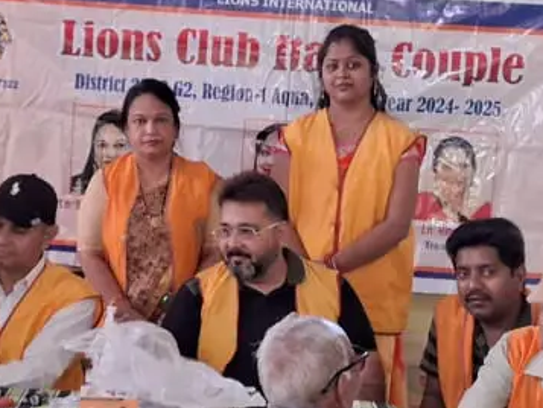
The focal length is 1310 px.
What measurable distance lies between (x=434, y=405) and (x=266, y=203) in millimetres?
693

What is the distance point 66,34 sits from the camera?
440 centimetres

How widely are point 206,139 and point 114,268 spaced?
879mm

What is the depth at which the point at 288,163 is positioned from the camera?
4092 mm

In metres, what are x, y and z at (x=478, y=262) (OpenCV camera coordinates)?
(0.50, 0.14, 3.21)

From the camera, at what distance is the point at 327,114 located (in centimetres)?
395

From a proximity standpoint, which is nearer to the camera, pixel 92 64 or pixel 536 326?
pixel 536 326

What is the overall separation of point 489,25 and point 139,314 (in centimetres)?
165

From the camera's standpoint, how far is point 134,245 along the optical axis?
12.2 ft

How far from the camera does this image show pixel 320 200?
12.9ft

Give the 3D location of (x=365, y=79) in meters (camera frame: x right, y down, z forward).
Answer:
(0.27, -0.36, 3.87)

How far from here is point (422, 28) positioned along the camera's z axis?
4.50 metres

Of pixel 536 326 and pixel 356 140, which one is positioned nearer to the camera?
pixel 536 326

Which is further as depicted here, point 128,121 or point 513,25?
point 513,25

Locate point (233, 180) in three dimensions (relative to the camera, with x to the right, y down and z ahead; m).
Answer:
(-0.10, -0.06, 3.26)

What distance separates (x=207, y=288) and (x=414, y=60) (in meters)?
1.55

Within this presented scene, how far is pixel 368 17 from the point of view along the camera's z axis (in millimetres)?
4494

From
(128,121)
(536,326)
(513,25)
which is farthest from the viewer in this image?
(513,25)

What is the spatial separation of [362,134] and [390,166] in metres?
0.13

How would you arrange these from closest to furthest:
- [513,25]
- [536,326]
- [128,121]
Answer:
[536,326] < [128,121] < [513,25]

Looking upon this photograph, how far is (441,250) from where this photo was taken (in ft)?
15.0

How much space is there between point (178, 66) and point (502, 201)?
120 cm

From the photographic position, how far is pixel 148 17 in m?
4.42
